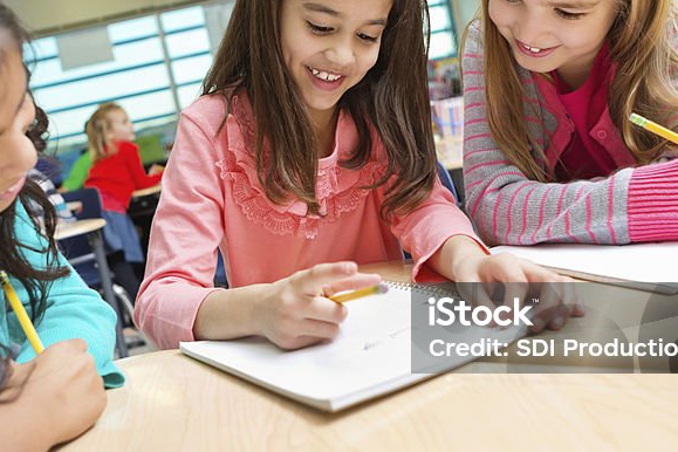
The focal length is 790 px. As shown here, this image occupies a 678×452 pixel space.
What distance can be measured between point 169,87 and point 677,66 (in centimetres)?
736

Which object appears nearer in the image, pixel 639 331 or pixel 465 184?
pixel 639 331

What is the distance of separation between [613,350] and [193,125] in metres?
0.71

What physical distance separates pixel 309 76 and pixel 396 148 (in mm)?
183

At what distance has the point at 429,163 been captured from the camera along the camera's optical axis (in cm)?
125

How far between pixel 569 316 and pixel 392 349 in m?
0.18

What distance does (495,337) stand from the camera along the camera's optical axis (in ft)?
2.34

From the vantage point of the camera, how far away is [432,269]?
3.41 feet

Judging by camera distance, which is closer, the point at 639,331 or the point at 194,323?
the point at 639,331

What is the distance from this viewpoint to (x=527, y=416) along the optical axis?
0.56m

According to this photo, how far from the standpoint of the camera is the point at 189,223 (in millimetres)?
1101

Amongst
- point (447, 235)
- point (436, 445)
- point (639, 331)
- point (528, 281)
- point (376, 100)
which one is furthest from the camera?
point (376, 100)

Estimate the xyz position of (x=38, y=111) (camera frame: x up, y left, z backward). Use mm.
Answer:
(124, 328, -835)

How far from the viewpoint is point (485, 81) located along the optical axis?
131 centimetres

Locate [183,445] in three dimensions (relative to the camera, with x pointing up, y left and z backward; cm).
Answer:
(-17, 12, -60)

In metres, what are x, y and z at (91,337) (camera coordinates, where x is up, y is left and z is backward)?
(-0.12, 0.26, -0.81)

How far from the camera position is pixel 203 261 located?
107 cm

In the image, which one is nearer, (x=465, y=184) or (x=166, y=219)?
(x=166, y=219)

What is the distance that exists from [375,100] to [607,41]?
366 mm

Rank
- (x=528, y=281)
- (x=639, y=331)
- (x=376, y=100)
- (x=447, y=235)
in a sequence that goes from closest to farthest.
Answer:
(x=639, y=331) → (x=528, y=281) → (x=447, y=235) → (x=376, y=100)

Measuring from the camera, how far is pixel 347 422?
1.94 ft

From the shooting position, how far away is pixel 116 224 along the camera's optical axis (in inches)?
157

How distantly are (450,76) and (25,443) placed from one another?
408cm
